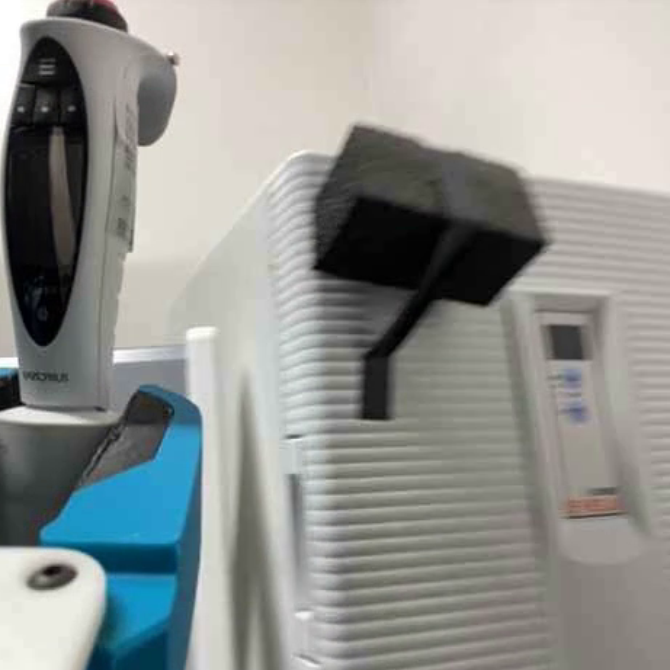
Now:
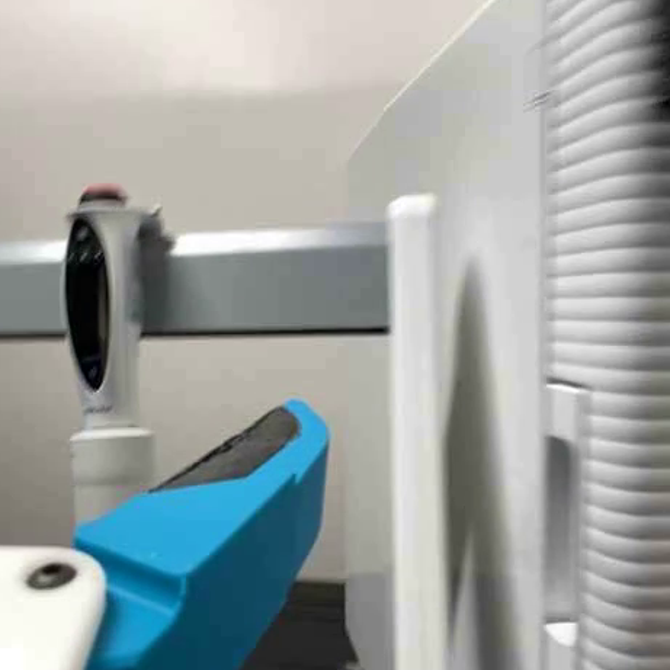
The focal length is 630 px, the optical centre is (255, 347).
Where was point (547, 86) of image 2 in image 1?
[271, 260]
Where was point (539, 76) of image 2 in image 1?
[268, 254]
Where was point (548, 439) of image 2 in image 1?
[287, 477]
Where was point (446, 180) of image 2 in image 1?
[226, 319]
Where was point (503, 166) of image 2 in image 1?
[256, 307]
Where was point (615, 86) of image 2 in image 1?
[301, 259]
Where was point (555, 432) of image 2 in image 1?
[289, 471]
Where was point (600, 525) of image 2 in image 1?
[315, 522]
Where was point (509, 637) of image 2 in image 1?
[277, 639]
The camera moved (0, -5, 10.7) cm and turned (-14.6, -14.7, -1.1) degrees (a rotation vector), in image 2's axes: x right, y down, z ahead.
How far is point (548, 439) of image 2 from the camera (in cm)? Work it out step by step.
Same point in image 1: (287, 477)
Lens distortion: small
With the camera's turn undone = (287, 477) rotated by (14.6, 14.7, 1.1) degrees = (452, 318)
Disparity in y = 318 - 439 = -121 px
Pixels from centre = 318 - 347 = -29 px
Depth = (focal length × move down - pixels from centre × move ahead) / disparity = (630 × (-5) - (-29) × 10.7) / (-121) = (-3150 - (-310.3)) / (-121) = -2839.7 / (-121) = 23.5 cm
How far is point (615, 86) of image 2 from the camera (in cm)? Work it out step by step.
Same point in image 1: (301, 259)
Lens distortion: too large to triangulate
Depth by eye ≈ 20.2 cm
